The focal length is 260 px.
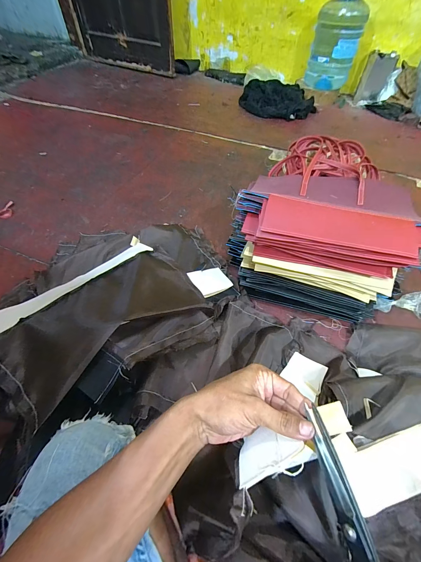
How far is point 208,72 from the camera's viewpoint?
2307mm

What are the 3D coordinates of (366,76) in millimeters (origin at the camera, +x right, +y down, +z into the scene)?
(1141, -1495, 1898)

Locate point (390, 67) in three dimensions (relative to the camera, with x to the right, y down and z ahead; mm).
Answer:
(1249, -1478, 1798)

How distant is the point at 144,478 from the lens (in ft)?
0.790

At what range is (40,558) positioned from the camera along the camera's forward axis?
0.209m

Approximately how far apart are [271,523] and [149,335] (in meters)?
0.364

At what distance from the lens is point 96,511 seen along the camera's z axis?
22.5 cm

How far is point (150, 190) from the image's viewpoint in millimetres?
1045

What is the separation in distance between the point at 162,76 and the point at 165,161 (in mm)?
1485

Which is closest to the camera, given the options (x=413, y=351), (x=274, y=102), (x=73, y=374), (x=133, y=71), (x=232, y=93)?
(x=73, y=374)

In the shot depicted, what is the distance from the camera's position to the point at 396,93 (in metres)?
1.777

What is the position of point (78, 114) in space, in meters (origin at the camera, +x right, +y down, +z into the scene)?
(-0.789, -0.991, 1.549)

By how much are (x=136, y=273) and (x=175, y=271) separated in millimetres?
101

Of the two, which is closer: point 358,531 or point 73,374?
point 358,531

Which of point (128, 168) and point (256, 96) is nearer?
point (128, 168)

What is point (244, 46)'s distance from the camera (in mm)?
2107

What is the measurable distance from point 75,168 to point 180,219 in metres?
0.598

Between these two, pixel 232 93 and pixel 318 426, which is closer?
pixel 318 426

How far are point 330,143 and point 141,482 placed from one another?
1.026m

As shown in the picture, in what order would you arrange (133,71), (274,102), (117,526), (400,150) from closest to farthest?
(117,526), (400,150), (274,102), (133,71)

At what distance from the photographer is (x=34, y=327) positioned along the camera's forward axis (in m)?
0.489

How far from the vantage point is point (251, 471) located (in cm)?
25.3

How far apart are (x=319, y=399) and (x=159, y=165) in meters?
1.138
